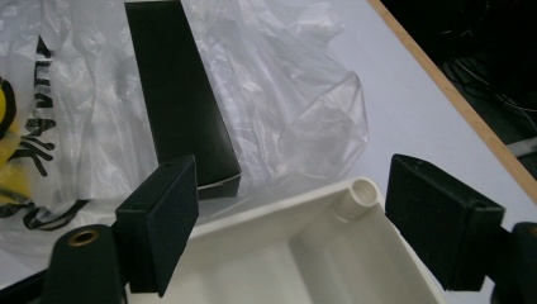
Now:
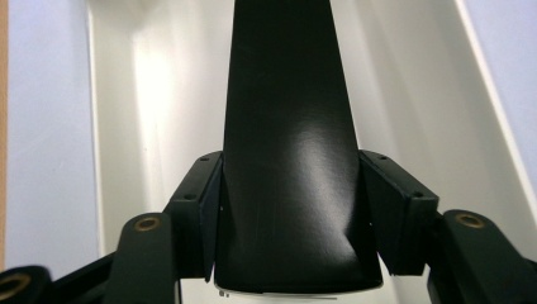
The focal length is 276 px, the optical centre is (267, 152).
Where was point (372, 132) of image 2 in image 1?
out of view
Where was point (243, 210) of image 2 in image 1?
moved
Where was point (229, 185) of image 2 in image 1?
moved
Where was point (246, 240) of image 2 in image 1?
moved
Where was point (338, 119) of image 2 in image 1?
moved
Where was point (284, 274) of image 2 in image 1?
moved
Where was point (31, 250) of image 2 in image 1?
out of view
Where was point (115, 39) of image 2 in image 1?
out of view
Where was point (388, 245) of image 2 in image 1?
on the gripper
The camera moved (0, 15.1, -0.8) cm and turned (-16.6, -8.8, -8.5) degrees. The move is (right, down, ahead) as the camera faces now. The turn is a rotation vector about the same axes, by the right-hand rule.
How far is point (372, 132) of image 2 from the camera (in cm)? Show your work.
Match in image 1: out of view, so can't triangulate
Depth by eye ≈ 20.8 cm
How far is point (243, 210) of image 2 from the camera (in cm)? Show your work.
Match in image 1: it moved, so can't triangulate
Depth by eye ≈ 8.3 cm
